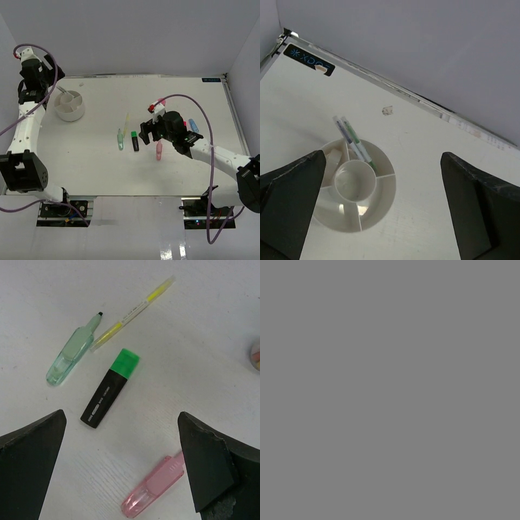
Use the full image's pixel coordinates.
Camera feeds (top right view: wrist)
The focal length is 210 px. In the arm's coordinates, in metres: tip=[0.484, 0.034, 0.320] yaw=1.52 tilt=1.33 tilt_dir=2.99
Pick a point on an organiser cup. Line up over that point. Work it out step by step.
Organiser cup: pixel (383, 200)
Going straight down, the gripper lands at: (337, 192)
Error right in the image ~ 0.087 m
Error up in the image ~ -0.003 m
Image right, in the arm's axes = (cos(yaw), sin(yaw)) = (cos(1.52), sin(1.52)) = (0.051, 0.999)
Image up, in the arm's axes = (-sin(yaw), cos(yaw)) = (-0.999, 0.051)
Move = error right * image right + error up * image up = 0.087 * (0.051, 0.999) + (-0.003) * (-0.999, 0.051) = (0.007, 0.087) m
Goal = tip + move = (0.484, 0.034) + (0.007, 0.087) = (0.491, 0.121) m
Length of the move = sqrt(0.007**2 + 0.087**2) = 0.087 m
Lined up before the move (within 0.02 m)? 0.087 >= 0.02, so no
